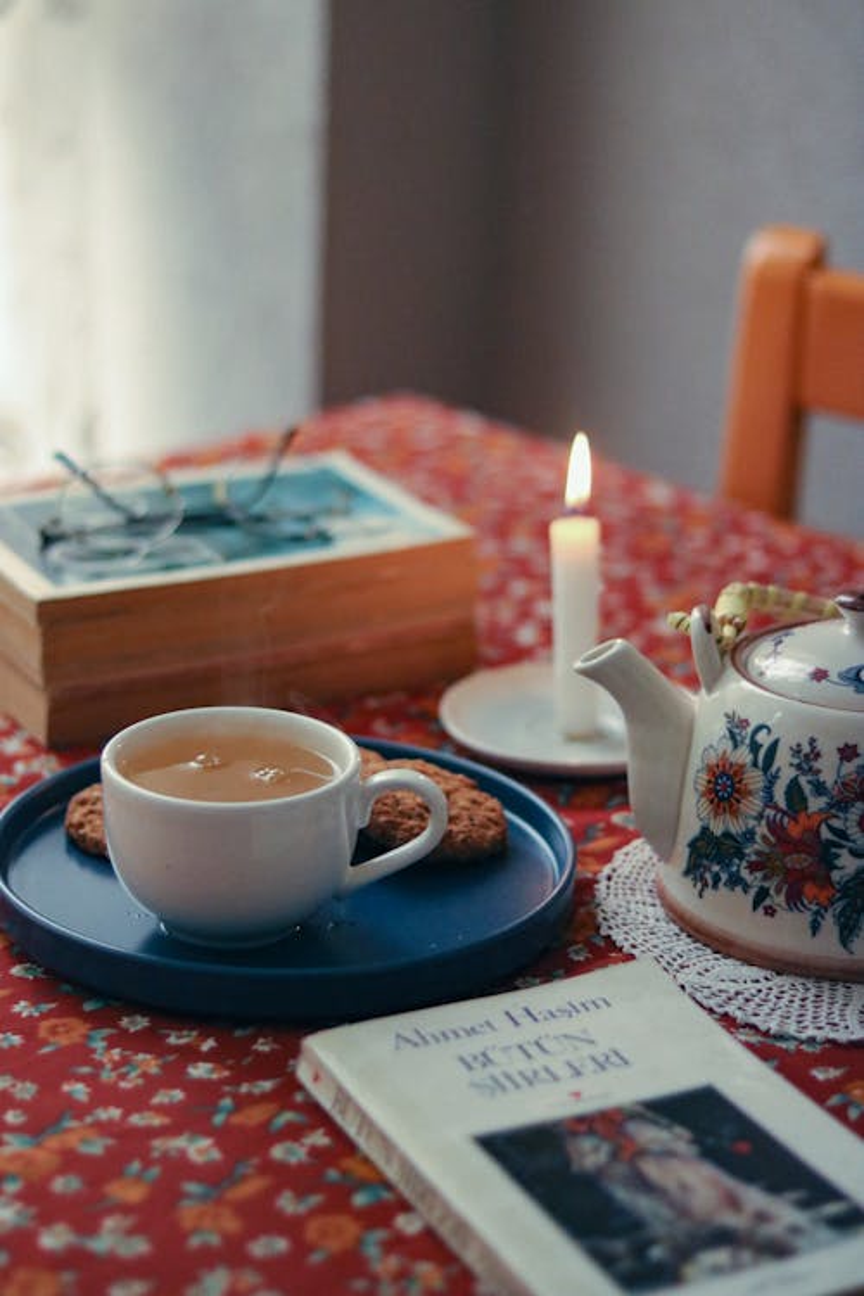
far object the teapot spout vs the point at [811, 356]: The point at [811, 356]
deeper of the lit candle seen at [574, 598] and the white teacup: The lit candle
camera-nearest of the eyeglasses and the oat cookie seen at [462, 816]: The oat cookie
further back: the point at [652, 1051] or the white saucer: The white saucer
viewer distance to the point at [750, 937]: 91.8 cm
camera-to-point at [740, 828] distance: 90.9 cm
